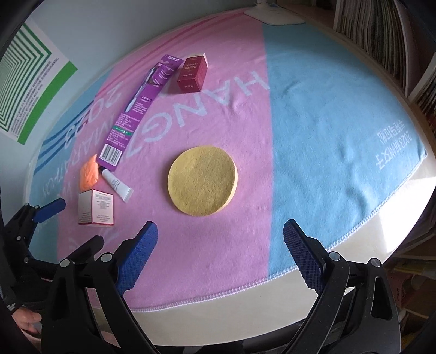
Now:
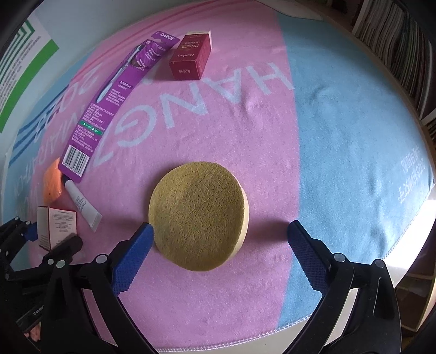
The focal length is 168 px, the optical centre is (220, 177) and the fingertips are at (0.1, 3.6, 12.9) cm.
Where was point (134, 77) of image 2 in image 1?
[152, 93]
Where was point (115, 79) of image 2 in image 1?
[137, 94]
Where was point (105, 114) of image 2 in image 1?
[133, 121]
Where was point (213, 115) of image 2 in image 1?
[211, 115]
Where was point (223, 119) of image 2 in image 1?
[217, 117]
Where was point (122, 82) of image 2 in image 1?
[143, 97]
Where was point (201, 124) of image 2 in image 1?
[203, 121]
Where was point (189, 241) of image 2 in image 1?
[200, 194]
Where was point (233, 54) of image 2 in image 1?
[224, 68]
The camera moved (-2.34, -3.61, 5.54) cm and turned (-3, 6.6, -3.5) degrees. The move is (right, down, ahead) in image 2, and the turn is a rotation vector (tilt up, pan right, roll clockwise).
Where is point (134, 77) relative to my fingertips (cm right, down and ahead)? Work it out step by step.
Same point in image 1: (152, 93)
Lens distortion: too large to triangulate
Depth ~ 15.4 cm
Right of the camera ~ -10.3 cm
Down from the camera ~ -12.0 cm
From the fingertips = (right, down, depth) - fingertips = (-10.3, -12.0, 15.4) - (0.1, 3.6, 12.9) = (-10.4, -15.6, 2.5) cm
Between the fingers? no
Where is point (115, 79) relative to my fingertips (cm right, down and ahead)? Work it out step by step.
Same point in image 1: (137, 94)
Lens distortion: too large to triangulate
Depth ~ 14.4 cm
Right of the camera ~ -12.5 cm
Down from the camera ~ -11.7 cm
From the fingertips = (right, down, depth) - fingertips = (-12.5, -11.7, 14.4) - (0.1, 3.6, 12.9) = (-12.6, -15.3, 1.5) cm
Between the fingers? no
